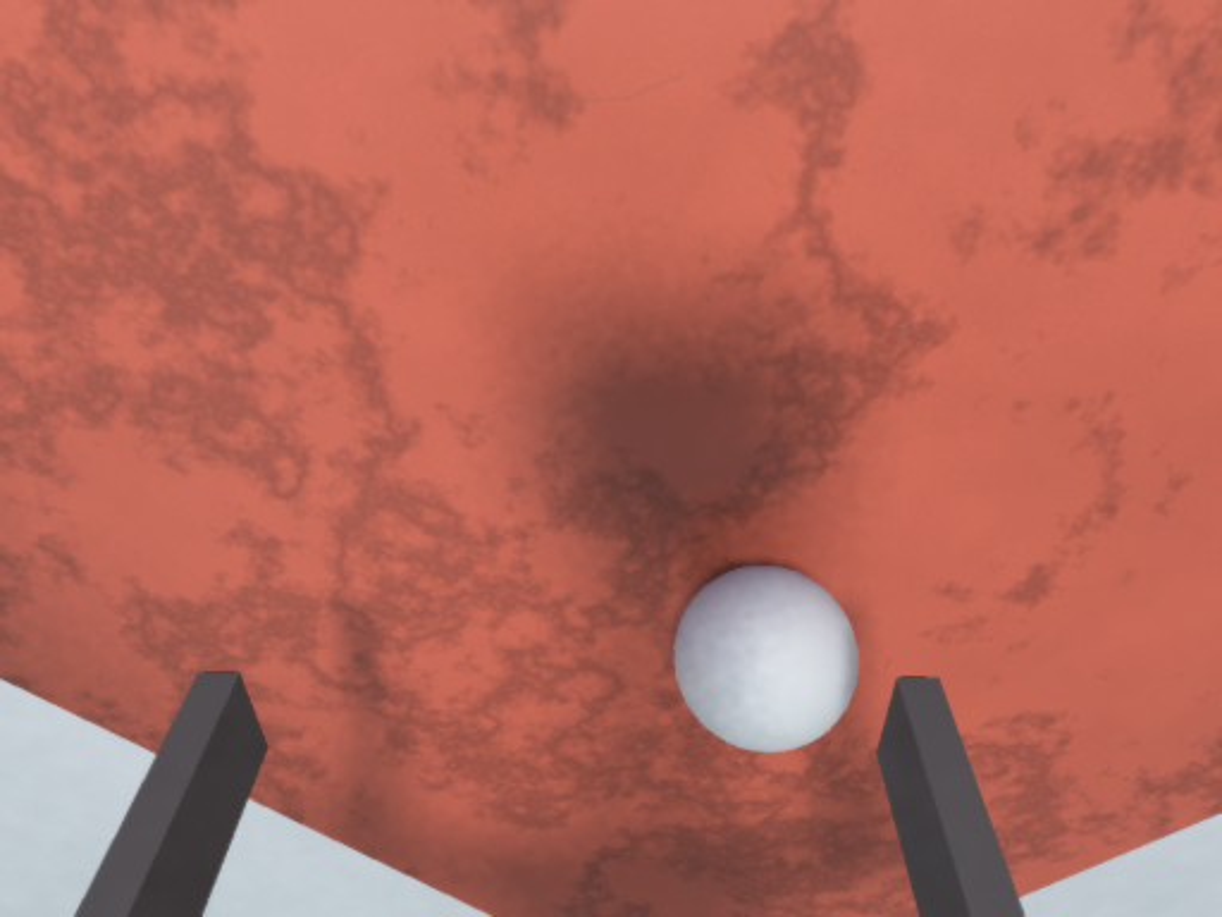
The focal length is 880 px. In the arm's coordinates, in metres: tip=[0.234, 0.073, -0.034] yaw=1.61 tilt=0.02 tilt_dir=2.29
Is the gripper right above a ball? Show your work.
Ball: at (767, 657)
Where the gripper would land: (580, 493)
Gap right in the image ≈ 0.037 m
Gap up in the image ≈ -0.015 m
Image right, in the arm's axes = (cos(yaw), sin(yaw)) = (cos(1.61), sin(1.61)) = (-0.039, 0.999)
Image up, in the arm's axes = (-sin(yaw), cos(yaw)) = (-0.999, -0.039)
Move = gap right × image right + gap up × image up = 0.037 × (-0.039, 0.999) + (-0.015) × (-0.999, -0.039) = (0.014, 0.038) m
Goal = tip + move = (0.234, 0.073) + (0.014, 0.038) = (0.248, 0.111) m
Length of the move = √(0.014² + 0.038²) = 0.040 m
Lined up (within 0.02 m)? 0.040 ≥ 0.02, so no
